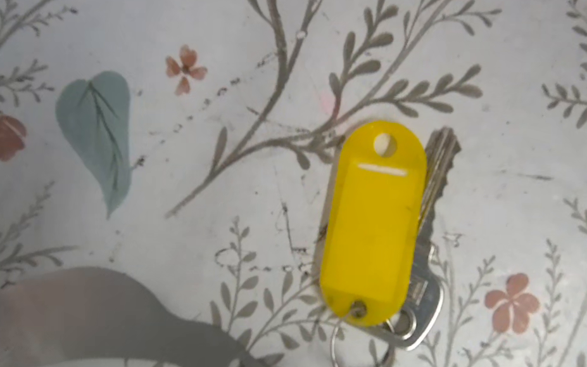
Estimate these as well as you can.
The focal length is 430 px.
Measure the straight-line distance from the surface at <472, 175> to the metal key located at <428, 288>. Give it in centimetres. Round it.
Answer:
about 3 centimeters
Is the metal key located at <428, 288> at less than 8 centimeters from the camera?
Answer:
no
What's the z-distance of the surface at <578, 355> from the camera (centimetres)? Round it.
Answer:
about 10 centimeters
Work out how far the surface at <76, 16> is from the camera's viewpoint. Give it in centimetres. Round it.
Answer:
about 12 centimeters
